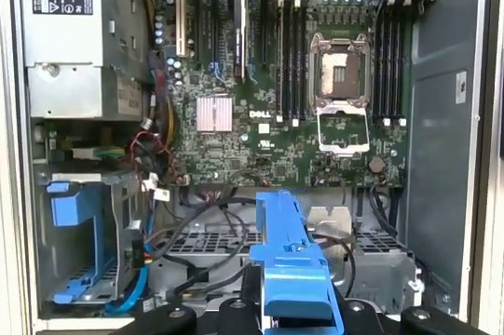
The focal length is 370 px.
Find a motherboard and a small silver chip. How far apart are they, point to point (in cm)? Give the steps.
Motherboard: pixel (284, 49), depth ≈ 45.6 cm
Small silver chip: pixel (213, 110), depth ≈ 45.7 cm
Offset in the image plane ≈ 11.7 cm
Depth offset = 45.7 − 45.6 = 0.1 cm
Total distance = √(offset in the image plane² + depth offset²) = √(11.7² + 0.1²) = 11.7 cm
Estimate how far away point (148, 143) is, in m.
0.411
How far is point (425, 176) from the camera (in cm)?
42.9
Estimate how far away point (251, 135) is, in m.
0.469
